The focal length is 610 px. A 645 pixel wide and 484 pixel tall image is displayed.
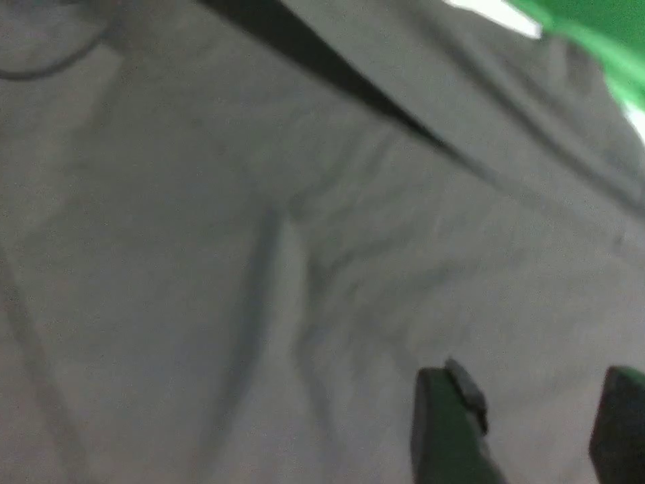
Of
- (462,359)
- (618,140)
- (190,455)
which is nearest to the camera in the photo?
(190,455)

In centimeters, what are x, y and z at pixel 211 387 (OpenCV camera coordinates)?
(-5.9, 7.8, 32.3)

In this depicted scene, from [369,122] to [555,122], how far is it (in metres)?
0.159

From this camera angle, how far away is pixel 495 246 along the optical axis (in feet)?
1.367

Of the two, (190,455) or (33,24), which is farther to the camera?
(33,24)

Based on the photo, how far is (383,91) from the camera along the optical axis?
1.475 ft

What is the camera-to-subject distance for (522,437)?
0.356 meters

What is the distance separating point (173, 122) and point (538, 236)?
0.260 metres

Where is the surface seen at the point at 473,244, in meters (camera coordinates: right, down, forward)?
(0.101, 0.002, 0.412)

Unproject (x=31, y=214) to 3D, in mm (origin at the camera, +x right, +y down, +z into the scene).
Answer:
(-166, -16, 345)

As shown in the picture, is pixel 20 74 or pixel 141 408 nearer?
pixel 141 408

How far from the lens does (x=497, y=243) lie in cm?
41.7

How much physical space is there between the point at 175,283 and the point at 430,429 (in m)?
0.275

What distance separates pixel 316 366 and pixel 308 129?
0.543 feet

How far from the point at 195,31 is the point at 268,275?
0.192 metres

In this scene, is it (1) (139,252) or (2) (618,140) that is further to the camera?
(2) (618,140)

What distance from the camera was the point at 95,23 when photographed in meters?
0.417

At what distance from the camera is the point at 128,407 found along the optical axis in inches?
12.12

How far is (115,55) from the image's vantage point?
0.408m

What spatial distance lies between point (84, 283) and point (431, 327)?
204 mm

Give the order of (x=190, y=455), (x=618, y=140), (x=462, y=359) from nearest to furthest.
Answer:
(x=190, y=455), (x=462, y=359), (x=618, y=140)

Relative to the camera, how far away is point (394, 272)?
1.264 feet

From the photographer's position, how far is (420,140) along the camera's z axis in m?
0.440
